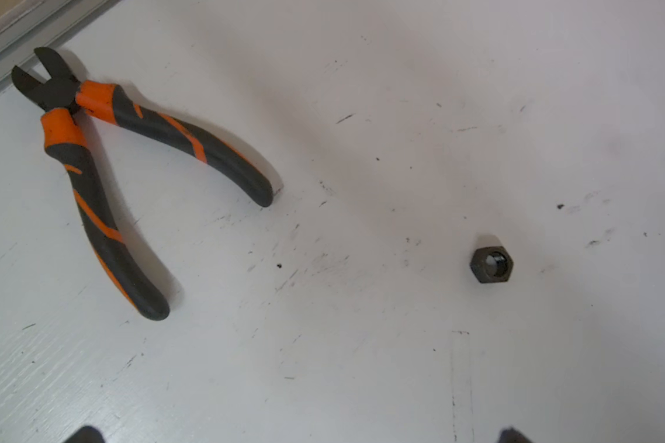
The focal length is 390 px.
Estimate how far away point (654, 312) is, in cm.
25.8
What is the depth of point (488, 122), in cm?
26.4
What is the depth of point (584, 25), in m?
0.29
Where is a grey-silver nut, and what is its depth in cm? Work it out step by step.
Position in the image: (491, 264)
Edge pixels: (470, 265), (512, 263)
Apparent size = √((512 − 470)² + (265 − 263)²) = 42 px
Real size ≈ 2.5 cm
Depth = focal length × real size / apparent size = 390 × 2.5 / 42 = 23.2 cm
